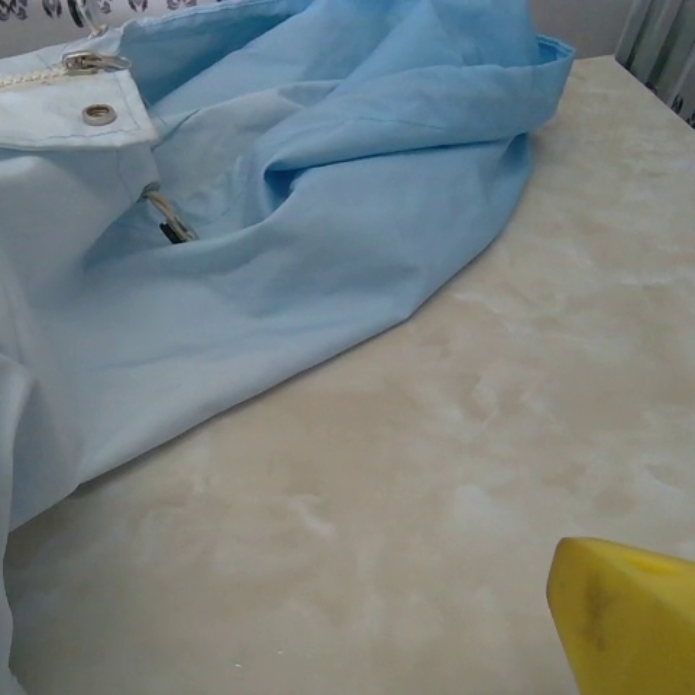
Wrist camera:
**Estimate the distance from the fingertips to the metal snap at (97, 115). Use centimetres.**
16.1cm

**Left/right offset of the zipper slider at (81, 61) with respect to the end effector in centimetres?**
7.1cm to the left

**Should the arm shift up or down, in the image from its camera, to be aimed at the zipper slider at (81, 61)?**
up

